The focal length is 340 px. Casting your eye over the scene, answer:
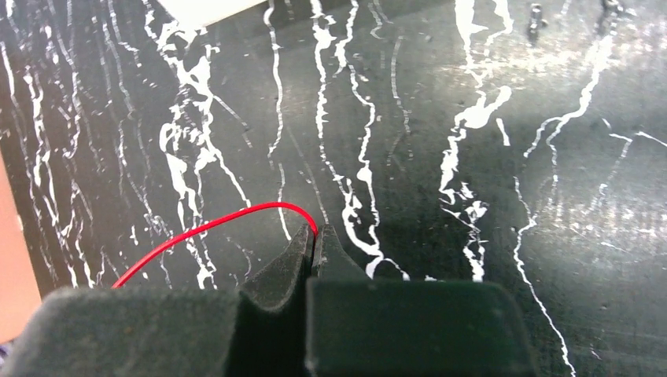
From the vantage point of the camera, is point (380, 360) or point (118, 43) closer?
point (380, 360)

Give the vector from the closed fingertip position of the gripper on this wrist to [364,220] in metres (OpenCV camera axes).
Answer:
(0.023, -0.003, 0.024)

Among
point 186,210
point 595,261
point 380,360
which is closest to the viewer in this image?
point 380,360

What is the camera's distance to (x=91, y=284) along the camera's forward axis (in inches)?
13.03

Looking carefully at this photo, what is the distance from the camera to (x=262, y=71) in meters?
0.186

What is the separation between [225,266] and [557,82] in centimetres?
21.0

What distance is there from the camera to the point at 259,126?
194mm

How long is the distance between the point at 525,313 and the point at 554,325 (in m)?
0.011

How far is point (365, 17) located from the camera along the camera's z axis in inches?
6.03

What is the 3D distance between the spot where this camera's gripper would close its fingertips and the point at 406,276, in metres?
0.053

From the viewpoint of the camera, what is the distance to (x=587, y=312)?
133 millimetres

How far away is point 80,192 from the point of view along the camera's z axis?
0.307 meters

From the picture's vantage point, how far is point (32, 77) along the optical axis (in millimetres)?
308

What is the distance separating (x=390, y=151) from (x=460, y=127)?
3.3cm

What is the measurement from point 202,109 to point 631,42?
0.680 feet

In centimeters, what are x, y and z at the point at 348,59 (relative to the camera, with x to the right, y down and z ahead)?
(0.7, -6.3, 16.1)

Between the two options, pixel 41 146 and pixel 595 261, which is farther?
pixel 41 146

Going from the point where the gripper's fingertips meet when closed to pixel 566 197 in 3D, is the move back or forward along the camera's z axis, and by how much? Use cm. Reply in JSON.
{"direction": "back", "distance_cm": 2.0}

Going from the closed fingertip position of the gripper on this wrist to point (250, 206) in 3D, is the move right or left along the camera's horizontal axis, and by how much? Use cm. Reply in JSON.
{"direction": "left", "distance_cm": 4.3}

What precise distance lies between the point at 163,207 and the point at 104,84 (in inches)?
4.20

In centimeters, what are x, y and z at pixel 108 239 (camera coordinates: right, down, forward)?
(-20.0, 4.2, 29.9)

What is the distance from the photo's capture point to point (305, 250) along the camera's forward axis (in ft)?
0.356

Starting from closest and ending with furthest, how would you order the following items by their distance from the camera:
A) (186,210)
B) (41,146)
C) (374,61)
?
1. (374,61)
2. (186,210)
3. (41,146)

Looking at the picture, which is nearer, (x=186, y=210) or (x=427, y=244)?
(x=427, y=244)

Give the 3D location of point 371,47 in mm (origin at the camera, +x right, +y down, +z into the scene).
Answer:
(17, -66, 154)

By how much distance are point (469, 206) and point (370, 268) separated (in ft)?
0.195

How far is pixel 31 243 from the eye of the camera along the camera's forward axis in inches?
15.02
